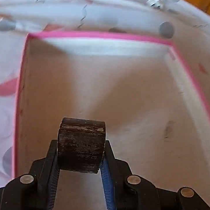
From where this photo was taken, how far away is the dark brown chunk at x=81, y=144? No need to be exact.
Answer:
0.10 m
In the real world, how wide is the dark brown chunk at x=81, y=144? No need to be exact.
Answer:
0.03 m
